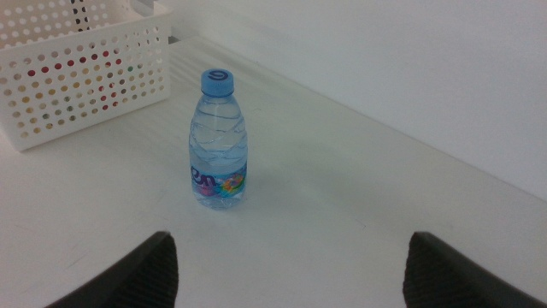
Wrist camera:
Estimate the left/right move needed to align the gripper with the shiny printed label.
7 cm to the left
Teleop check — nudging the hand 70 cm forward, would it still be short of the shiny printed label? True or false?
false
